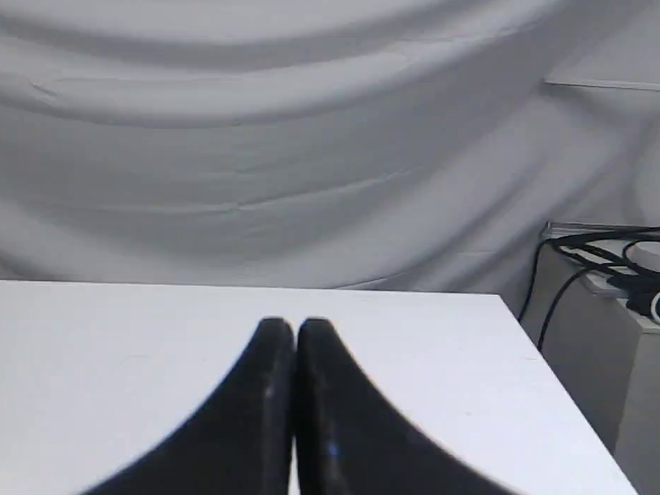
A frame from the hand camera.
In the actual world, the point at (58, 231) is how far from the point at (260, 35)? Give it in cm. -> 53.0 cm.
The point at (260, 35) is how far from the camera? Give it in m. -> 1.069 m.
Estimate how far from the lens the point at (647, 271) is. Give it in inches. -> 44.0 in.
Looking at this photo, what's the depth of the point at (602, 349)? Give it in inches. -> 42.5 in.
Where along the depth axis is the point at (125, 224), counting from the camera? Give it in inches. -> 47.3 in.
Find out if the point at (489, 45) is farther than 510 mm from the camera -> Yes.
